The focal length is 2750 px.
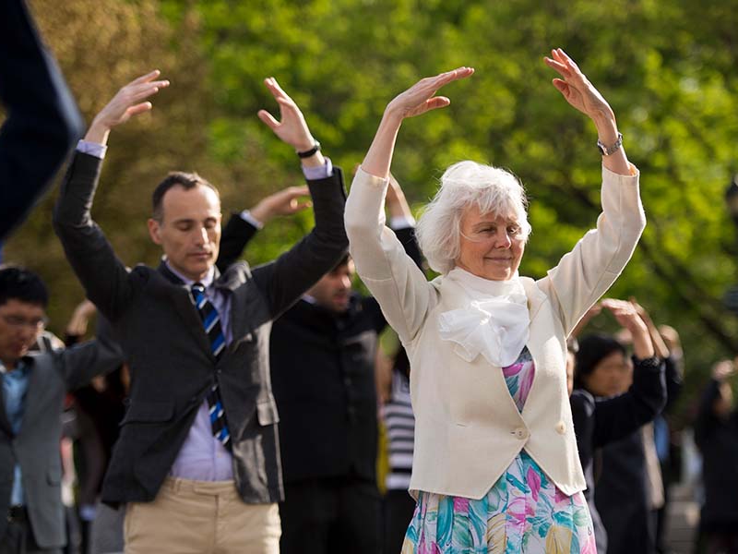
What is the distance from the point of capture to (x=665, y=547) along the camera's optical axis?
31614 mm

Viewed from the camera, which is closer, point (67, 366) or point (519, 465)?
point (519, 465)

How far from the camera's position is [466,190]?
9540 mm

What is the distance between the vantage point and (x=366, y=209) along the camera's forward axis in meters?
9.22

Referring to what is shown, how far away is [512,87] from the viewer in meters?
40.9

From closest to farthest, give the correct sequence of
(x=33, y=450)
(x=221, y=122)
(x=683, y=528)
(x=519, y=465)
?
1. (x=519, y=465)
2. (x=33, y=450)
3. (x=683, y=528)
4. (x=221, y=122)

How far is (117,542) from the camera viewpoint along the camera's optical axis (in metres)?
15.2

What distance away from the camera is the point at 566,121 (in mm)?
39066

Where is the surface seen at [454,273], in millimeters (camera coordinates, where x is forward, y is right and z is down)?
(9711, 301, -11)

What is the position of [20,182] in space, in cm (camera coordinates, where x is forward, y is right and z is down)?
(542, -69, -19)

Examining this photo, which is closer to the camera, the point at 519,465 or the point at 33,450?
the point at 519,465

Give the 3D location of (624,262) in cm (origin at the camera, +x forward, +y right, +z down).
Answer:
(963, 89, -5)

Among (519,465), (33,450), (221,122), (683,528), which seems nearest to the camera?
(519,465)

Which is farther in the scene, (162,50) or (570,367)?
(162,50)

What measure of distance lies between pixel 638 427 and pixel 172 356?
8.16ft

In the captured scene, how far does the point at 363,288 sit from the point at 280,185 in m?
2.83

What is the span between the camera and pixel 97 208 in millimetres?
40463

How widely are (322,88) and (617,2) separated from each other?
12754 mm

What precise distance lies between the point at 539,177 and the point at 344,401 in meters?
25.6

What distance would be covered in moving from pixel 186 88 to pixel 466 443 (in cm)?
3443

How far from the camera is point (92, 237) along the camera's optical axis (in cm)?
1098

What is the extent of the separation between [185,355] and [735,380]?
5108 cm

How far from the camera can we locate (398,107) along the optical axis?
9.28 meters
